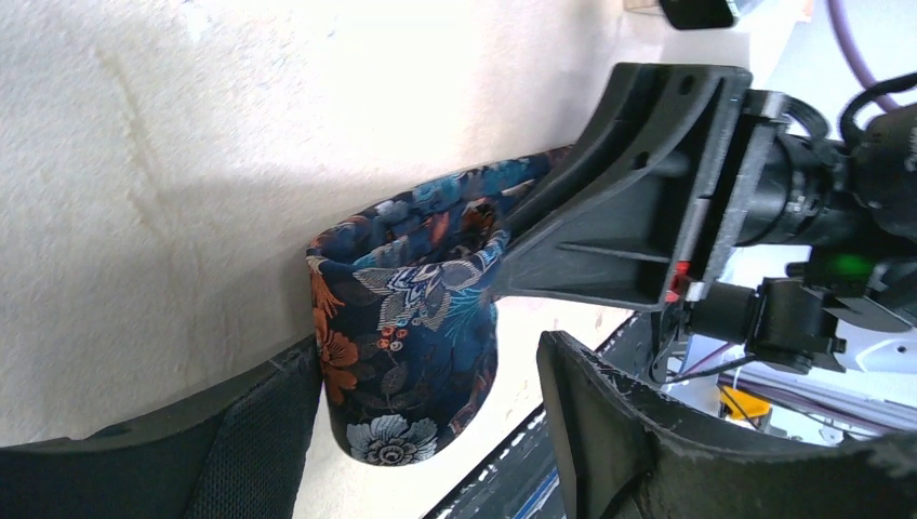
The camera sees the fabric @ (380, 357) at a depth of 12.6 centimetres.
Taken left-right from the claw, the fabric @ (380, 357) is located 1.5 centimetres to the left.
